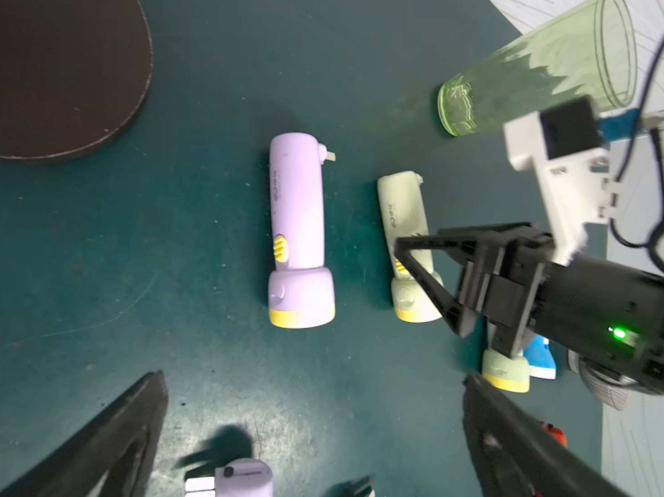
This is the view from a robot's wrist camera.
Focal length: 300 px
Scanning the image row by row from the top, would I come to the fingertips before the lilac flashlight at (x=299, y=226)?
No.
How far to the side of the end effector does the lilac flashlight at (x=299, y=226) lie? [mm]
For the fingers to line up with the lilac flashlight at (x=299, y=226), the hand should shift 11 mm left.
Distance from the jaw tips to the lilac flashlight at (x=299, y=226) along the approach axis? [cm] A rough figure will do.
Moving straight along its axis, the tool tip reaches the level of the lilac flashlight at (x=299, y=226) after 12 cm.
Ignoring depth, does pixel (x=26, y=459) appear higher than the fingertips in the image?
No.
